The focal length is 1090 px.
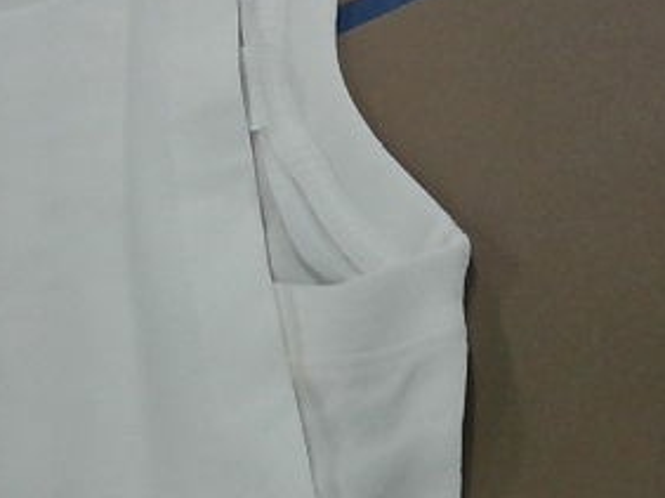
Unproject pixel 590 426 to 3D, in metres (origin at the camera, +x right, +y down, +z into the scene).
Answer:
(0.061, 0.042, 0.252)

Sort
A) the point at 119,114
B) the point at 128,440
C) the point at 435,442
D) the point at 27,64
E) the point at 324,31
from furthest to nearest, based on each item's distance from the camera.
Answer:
the point at 27,64, the point at 119,114, the point at 324,31, the point at 128,440, the point at 435,442

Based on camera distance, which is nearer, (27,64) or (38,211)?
(38,211)

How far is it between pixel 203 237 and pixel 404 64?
0.249 feet

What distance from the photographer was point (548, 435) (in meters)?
0.26

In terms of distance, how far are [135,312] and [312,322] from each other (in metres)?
0.06

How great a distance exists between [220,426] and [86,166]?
4.25 inches

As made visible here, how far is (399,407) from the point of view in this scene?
270mm

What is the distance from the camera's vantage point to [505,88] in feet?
0.97

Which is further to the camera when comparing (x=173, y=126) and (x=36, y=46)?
(x=36, y=46)

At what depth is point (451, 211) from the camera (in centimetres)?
28.9

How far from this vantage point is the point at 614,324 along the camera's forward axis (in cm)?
25.8

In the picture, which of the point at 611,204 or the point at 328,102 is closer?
the point at 611,204

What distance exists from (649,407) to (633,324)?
20 mm

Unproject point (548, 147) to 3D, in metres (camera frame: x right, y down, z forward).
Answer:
(0.057, -0.027, 0.282)

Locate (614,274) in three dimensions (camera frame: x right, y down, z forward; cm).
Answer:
(6.9, 0.6, 26.2)

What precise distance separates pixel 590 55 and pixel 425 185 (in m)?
0.06

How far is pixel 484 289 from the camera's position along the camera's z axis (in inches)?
10.91

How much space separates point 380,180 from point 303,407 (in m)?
0.07

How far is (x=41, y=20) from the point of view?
0.39m

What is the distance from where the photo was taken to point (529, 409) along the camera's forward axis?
26.0 centimetres

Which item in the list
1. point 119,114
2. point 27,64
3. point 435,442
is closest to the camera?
point 435,442

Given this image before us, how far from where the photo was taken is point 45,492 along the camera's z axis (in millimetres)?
317
